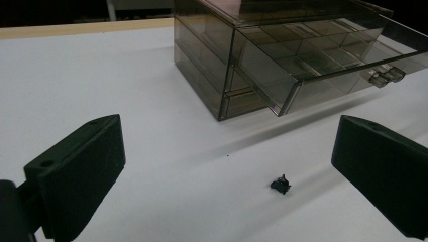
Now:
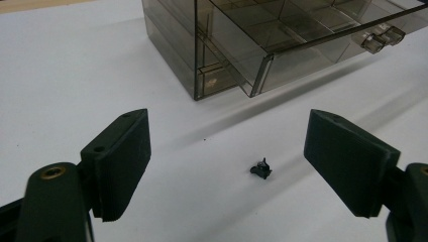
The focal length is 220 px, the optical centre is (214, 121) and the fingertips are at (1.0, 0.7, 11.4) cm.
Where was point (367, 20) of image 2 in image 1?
[372, 61]
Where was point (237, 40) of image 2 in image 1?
[266, 69]
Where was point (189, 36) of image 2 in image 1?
[221, 64]
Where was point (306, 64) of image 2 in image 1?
[324, 92]
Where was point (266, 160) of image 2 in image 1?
[285, 176]
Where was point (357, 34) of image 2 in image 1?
[365, 71]
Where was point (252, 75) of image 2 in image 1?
[280, 98]
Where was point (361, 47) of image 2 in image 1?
[369, 82]
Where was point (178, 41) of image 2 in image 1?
[207, 68]
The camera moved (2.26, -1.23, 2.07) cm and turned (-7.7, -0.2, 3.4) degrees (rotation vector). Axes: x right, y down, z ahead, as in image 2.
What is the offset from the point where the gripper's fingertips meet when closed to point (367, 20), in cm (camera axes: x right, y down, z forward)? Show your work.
Match in image 1: (372, 61)
Lens distortion: small
With the camera's turn undone = (372, 61) rotated by (7.7, 0.2, -3.4) degrees = (376, 18)
Parallax in x = 376 - 367 = 9 px, too small to triangulate
Depth ≈ 19.3 cm
Right of the camera ≈ 13.7 cm
Down from the camera ≈ -8.9 cm
From the fingertips = (right, down, depth) - fingertips = (13.7, -8.9, 19.3) - (1.0, 0.7, 11.4) = (12.7, -9.6, 7.9) cm
Between the fingers? no
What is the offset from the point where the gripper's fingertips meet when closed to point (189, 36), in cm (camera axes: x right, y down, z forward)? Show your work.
Match in image 1: (221, 64)
Lens distortion: small
With the camera's turn undone = (221, 64) rotated by (7.7, 0.2, -3.4) degrees = (218, 31)
Parallax in x = 218 - 189 = 29 px
Pixels from centre = 218 - 214 = 4 px
Depth = (focal length * move right - pixels from centre * move ahead) / parallax = (220 * 2.26 - 4 * 2.07) / 29 = (497.2 - 8.28) / 29 = 488.92 / 29 = 16.9 cm
Right of the camera = (x - centre x) * depth / focal length = (189 - 214) * 16.9 / 220 = -1.9 cm
Down from the camera = (y - centre y) * depth / focal length = (36 - 121) * 16.9 / 220 = -6.5 cm
From the fingertips = (right, down, depth) - fingertips = (-1.9, -6.5, 16.9) - (1.0, 0.7, 11.4) = (-2.9, -7.2, 5.5) cm
Between the fingers? no
